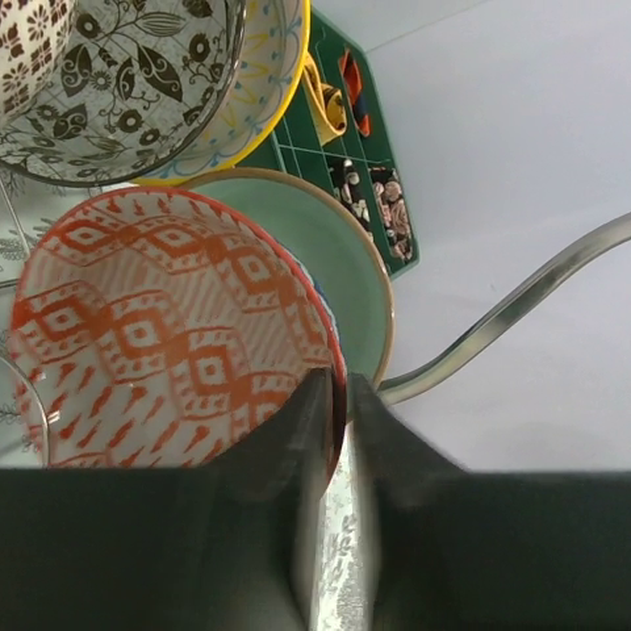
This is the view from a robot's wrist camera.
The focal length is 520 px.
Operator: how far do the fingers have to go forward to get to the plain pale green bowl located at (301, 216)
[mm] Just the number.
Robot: 82
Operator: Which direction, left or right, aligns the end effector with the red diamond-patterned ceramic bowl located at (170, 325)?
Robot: left
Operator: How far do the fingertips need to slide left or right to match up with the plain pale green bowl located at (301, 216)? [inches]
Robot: left: 0.6
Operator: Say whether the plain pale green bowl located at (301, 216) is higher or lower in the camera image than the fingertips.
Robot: higher
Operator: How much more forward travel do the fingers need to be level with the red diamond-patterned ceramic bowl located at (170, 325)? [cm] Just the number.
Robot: 3.9
